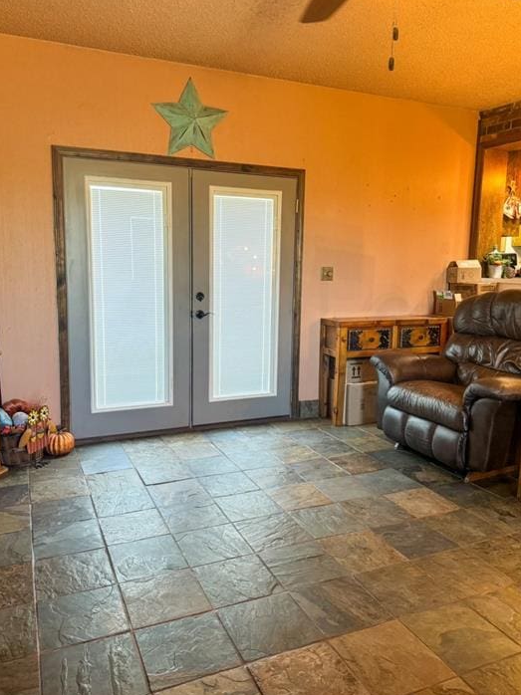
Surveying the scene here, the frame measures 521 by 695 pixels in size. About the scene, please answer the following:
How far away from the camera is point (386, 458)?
12.1ft

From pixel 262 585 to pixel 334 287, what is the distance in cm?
290

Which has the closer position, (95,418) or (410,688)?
(410,688)

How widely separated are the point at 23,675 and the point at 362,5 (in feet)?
11.3

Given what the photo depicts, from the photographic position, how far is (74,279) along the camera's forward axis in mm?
3647

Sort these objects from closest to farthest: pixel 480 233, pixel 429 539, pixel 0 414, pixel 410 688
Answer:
pixel 410 688, pixel 429 539, pixel 0 414, pixel 480 233

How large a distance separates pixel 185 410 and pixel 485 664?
109 inches

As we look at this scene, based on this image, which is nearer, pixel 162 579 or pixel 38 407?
pixel 162 579

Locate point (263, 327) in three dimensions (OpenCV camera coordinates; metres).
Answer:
(0.02, -0.17, 4.34)

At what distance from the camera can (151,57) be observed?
3.63 m

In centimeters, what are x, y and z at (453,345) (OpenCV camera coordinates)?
(149, -2, 406)

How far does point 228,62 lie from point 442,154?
2.23m

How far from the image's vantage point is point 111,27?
3176mm

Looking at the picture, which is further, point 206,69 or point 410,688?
point 206,69

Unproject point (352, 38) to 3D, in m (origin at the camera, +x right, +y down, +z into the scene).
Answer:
(0.58, -1.96, 3.30)

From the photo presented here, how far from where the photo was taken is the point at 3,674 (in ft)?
5.49

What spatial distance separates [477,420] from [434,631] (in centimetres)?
151

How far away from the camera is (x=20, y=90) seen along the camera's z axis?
3.36 metres

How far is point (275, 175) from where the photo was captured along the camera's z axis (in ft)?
13.6

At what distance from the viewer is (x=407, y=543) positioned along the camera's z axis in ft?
8.36

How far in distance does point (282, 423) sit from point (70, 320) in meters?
1.91

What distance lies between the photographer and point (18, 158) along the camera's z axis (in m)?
3.40

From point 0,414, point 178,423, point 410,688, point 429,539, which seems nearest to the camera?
point 410,688
